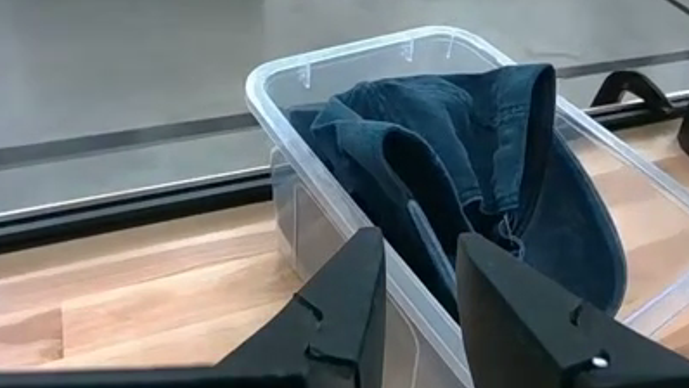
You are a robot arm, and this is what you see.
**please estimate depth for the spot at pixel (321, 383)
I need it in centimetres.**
About 4 centimetres from the camera.

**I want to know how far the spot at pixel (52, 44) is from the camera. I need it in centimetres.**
210 centimetres, roughly.

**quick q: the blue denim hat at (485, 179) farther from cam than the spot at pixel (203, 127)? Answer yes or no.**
No.

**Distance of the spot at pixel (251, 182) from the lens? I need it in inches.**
Roughly 19 inches.

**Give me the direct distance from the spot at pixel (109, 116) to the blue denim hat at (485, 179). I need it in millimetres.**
It's about 1742 millimetres.

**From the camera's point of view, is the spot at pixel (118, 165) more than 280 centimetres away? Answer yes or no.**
No.

